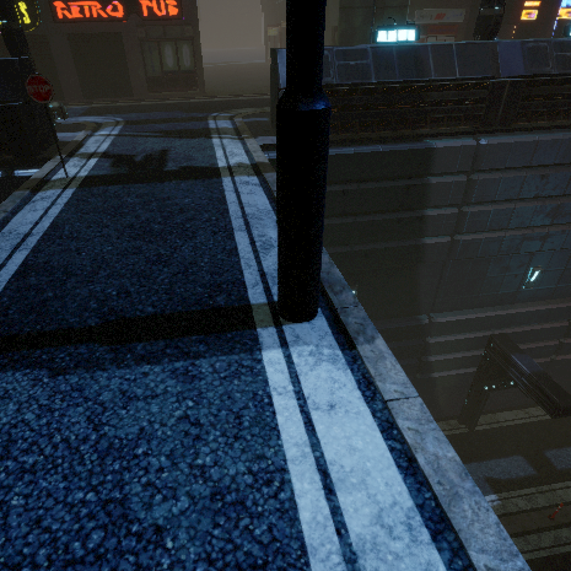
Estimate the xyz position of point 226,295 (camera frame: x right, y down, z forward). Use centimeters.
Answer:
(-65, 12, 426)

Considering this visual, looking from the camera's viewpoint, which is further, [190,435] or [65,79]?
[65,79]

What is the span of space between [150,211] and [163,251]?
60.7 inches

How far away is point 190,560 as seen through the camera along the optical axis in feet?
6.58

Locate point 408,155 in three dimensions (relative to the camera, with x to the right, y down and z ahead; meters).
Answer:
(3.23, -3.41, 10.90)

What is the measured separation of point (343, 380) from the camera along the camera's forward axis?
3.22 m

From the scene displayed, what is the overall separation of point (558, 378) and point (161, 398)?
20105 millimetres

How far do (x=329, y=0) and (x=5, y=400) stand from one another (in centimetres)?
2378

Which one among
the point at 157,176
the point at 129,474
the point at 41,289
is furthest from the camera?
the point at 157,176

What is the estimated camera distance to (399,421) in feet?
9.20

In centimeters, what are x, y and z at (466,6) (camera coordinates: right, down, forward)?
(835, -1291, 1977)

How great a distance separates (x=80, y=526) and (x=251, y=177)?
687 centimetres

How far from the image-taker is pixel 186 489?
2.35 metres

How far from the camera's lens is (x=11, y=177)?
936 centimetres

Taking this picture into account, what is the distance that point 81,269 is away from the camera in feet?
15.6

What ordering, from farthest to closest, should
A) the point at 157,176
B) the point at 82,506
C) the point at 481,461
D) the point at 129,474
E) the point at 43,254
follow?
the point at 481,461 → the point at 157,176 → the point at 43,254 → the point at 129,474 → the point at 82,506

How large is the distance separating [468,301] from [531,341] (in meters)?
3.85

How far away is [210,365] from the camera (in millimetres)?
3316

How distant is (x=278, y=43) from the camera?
107 feet

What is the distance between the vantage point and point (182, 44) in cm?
1845

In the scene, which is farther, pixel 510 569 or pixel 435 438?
pixel 435 438

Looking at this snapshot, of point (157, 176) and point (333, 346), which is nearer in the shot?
point (333, 346)

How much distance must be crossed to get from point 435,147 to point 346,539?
10792 mm
